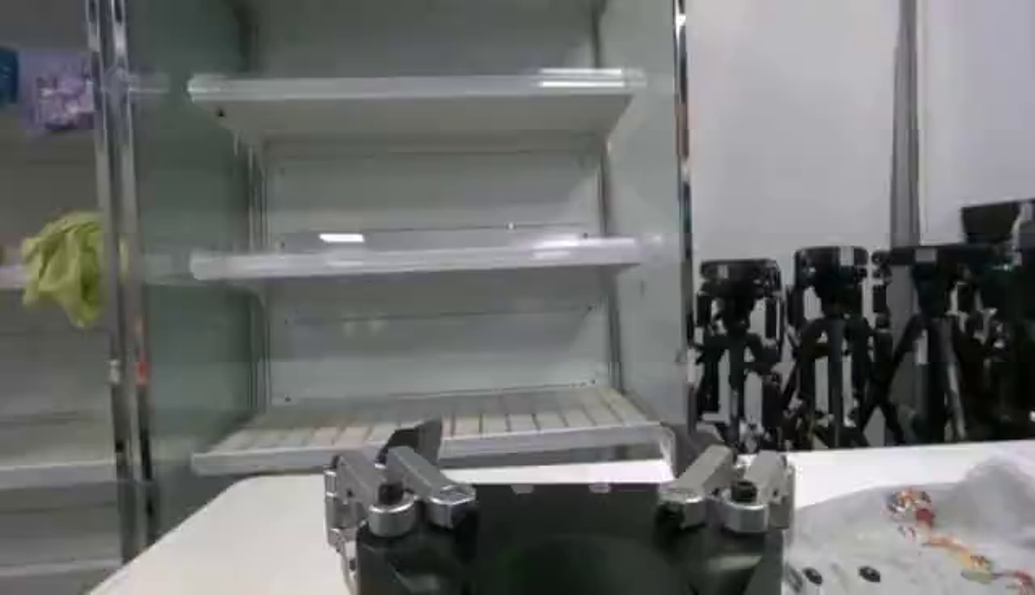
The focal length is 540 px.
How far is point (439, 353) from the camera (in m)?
1.408
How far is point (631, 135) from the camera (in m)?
1.229
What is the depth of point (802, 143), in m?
1.748
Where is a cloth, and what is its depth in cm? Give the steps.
Pixel: (62, 254)
Edges: (62, 217), (62, 308)
Size in pixels = 308 - 217 = 91 px
Real size ≈ 16.5 cm
Depth = focal length · real size / size in pixels = 540 · 16.5 / 91 = 97.9 cm
